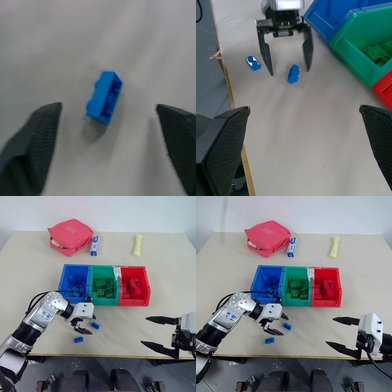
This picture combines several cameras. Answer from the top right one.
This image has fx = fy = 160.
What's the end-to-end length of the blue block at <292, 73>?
Roughly 3.2 cm at its longest.
